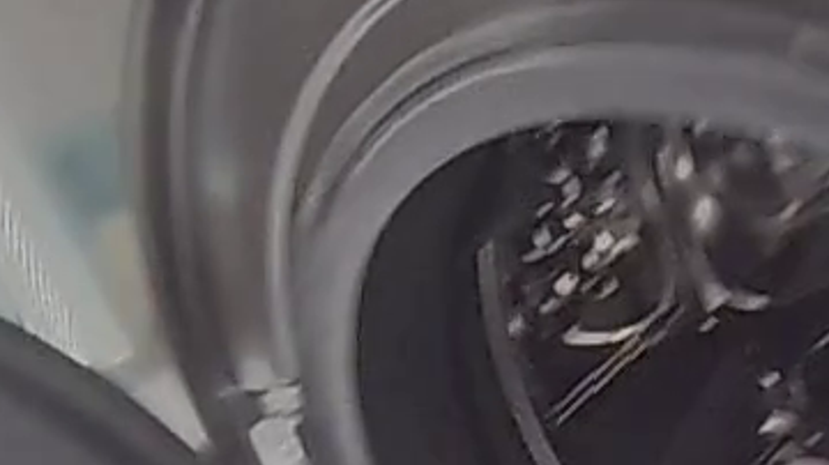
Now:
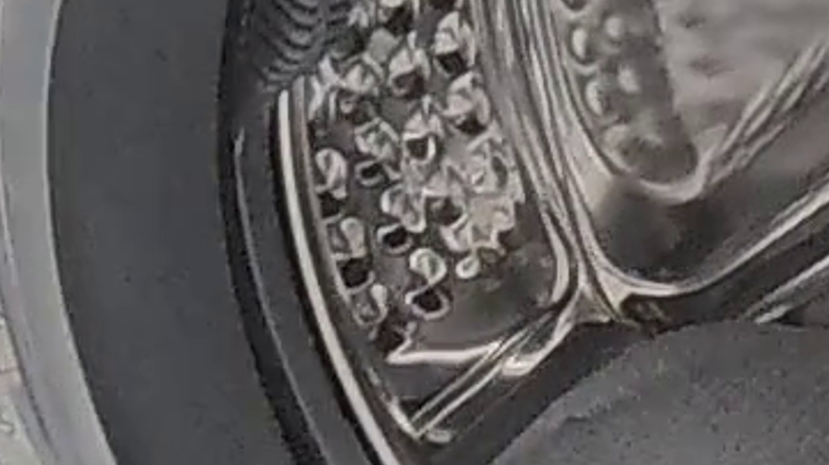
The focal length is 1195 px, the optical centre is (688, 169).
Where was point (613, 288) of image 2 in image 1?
[712, 300]
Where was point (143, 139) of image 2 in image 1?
[401, 286]
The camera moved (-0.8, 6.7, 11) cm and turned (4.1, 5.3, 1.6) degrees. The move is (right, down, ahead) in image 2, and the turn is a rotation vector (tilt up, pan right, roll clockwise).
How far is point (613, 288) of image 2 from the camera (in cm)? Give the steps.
In image 1: (712, 300)
Lens distortion: small
With the camera's turn undone = (712, 300) rotated by (-4.1, -5.3, -1.6) degrees = (606, 389)
Shift in y = 389 − 288 = 101 px
Pixels from centre = 389 − 169 = 220 px
Depth = (focal length × move down − pixels from centre × move ahead) / shift = (1195 × 6.7 − 220 × 11) / 101 = (8006.5 − 2420) / 101 = 5586.5 / 101 = 55.3 cm
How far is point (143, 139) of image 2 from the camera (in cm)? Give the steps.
In image 1: (401, 286)
Lens distortion: too large to triangulate
Depth ≈ 22.1 cm
